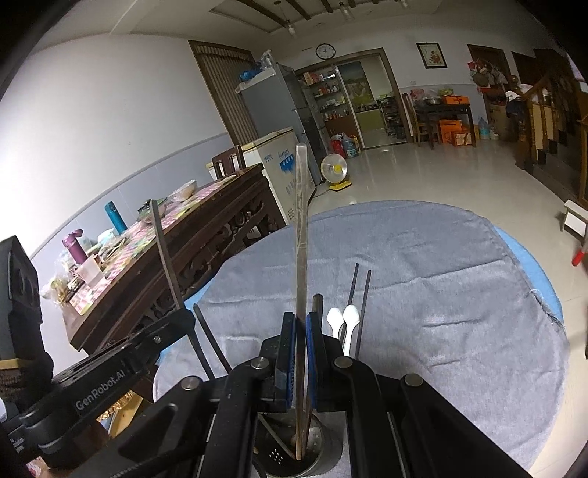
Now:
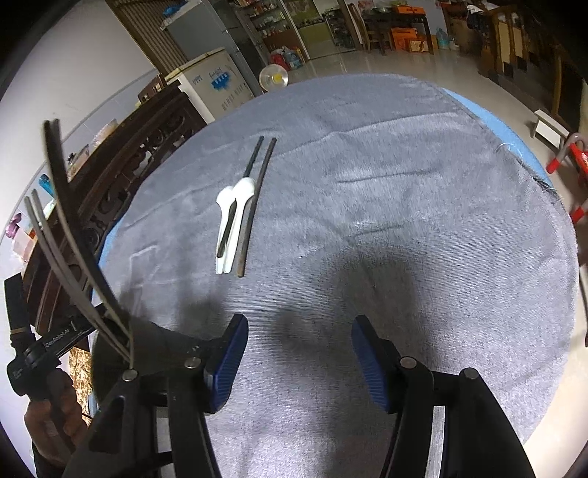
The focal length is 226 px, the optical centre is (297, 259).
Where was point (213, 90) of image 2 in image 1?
[281, 171]
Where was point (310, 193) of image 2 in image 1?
[403, 331]
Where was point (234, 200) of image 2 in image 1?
[343, 323]
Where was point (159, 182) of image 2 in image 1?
[248, 271]
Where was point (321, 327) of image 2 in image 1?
hidden
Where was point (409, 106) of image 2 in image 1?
[471, 253]
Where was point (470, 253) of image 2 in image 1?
[496, 376]
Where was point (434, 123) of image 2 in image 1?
[487, 272]
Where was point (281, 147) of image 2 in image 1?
[376, 281]
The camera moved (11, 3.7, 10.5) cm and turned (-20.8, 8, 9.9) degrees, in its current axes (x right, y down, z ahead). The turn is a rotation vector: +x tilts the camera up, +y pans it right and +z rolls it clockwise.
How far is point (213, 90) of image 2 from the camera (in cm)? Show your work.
Match in image 1: (281, 171)
Lens distortion: too large to triangulate
Depth by eye ≈ 136.4 cm
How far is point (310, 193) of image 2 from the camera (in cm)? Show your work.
Match in image 1: (403, 331)
Lens distortion: too large to triangulate
Depth by eye ≈ 23.5 cm
